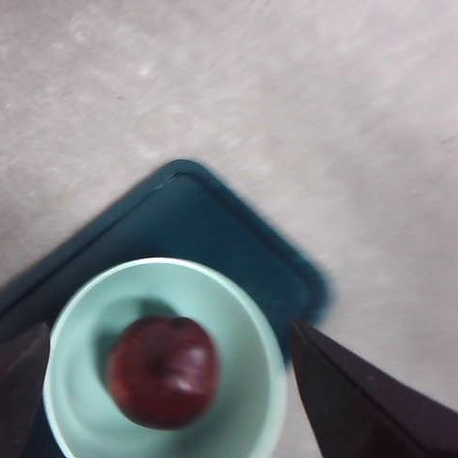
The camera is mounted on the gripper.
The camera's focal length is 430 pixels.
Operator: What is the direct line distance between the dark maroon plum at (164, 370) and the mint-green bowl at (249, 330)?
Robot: 5.7 cm
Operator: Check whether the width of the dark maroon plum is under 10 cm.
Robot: yes
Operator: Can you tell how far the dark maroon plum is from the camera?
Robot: 22.7 cm
